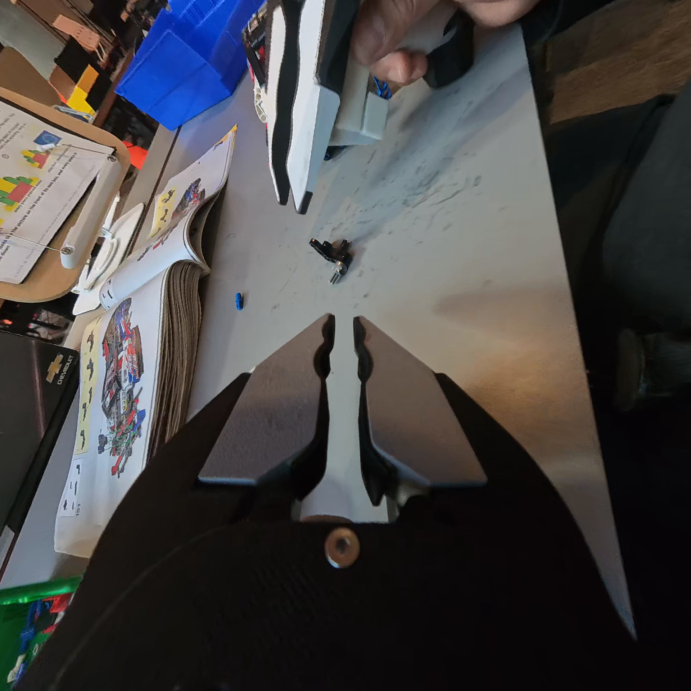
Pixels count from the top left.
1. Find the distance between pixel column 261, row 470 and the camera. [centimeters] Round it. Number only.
7
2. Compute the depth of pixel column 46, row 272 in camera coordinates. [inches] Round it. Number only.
16
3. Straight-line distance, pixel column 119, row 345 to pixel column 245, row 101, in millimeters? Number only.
398
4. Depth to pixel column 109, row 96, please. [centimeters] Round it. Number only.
158
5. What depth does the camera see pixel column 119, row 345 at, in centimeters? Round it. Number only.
30
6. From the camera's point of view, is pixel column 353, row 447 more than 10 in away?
no
